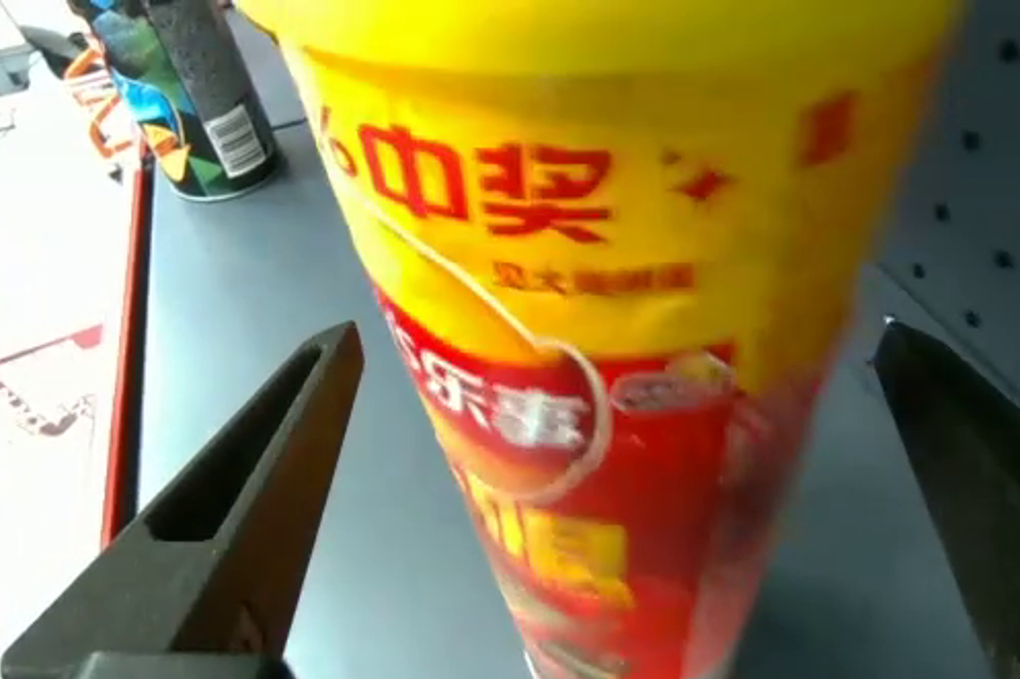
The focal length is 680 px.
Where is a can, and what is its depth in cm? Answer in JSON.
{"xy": [177, 64], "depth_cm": 33.4}
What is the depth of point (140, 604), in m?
0.069
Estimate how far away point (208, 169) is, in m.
0.375
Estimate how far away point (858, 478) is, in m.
0.251
